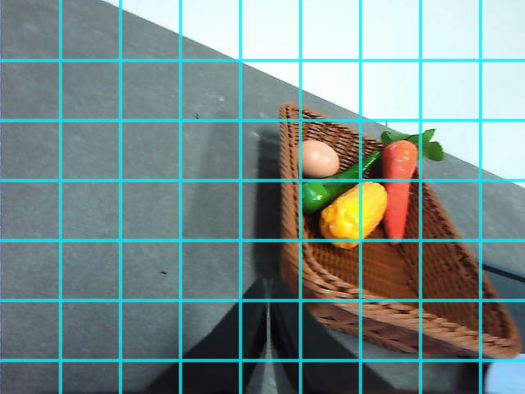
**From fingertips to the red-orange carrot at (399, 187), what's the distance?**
about 34.5 centimetres

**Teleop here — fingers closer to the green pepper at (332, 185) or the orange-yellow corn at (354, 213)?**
the orange-yellow corn

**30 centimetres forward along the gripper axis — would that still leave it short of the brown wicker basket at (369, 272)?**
no

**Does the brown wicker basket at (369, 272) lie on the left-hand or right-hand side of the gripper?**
right

